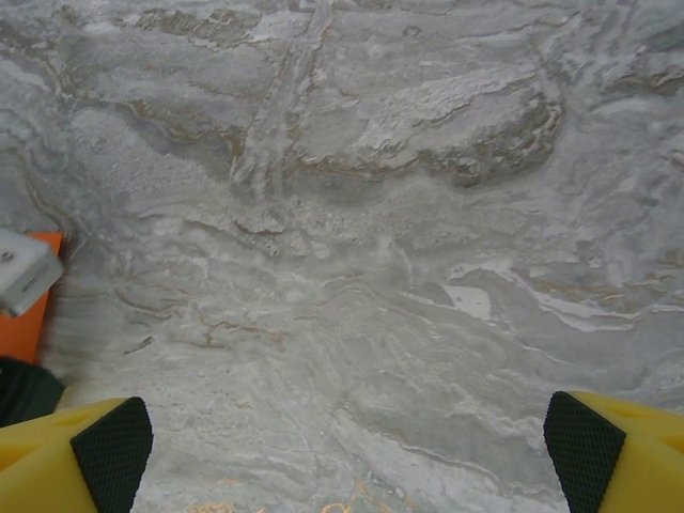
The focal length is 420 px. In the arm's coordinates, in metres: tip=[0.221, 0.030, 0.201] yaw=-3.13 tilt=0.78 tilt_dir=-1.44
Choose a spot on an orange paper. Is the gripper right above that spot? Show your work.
Orange paper: pixel (19, 331)
Where the gripper would land: (381, 404)
Error right in the picture ≈ -0.264 m
Error up in the picture ≈ 0.054 m
Picture right, in the arm's axes = (cos(yaw), sin(yaw)) = (cos(-3.13), sin(-3.13)) = (-1.000, -0.012)
Picture up, in the arm's axes = (-sin(yaw), cos(yaw)) = (0.012, -1.000)
Move = error right * picture right + error up * picture up = -0.264 * (-1.000, -0.012) + 0.054 * (0.012, -1.000) = (0.265, -0.051) m
Target = tip + move = (0.221, 0.030) + (0.265, -0.051) = (0.486, -0.021) m
Distance to move = sqrt(0.265^2 + (-0.051)^2) = 0.270 m
Lined up (within 0.02 m)? 0.270 >= 0.02, so no
